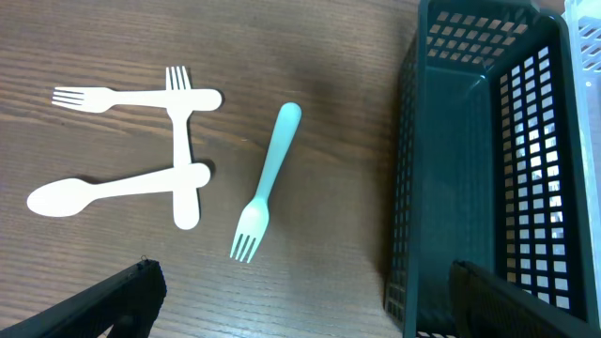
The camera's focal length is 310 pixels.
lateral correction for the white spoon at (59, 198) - left
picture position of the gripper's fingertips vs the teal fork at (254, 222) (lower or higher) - lower
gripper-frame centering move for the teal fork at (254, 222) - 4.4 centimetres left, 9.4 centimetres down
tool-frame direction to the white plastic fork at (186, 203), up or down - down
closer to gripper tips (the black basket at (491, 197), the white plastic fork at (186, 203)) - the white plastic fork
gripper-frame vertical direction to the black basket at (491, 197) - down
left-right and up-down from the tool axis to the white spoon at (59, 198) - 21.7 centimetres left, 7.0 centimetres down
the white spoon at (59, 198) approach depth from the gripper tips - 15.9 centimetres
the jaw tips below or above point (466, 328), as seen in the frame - above
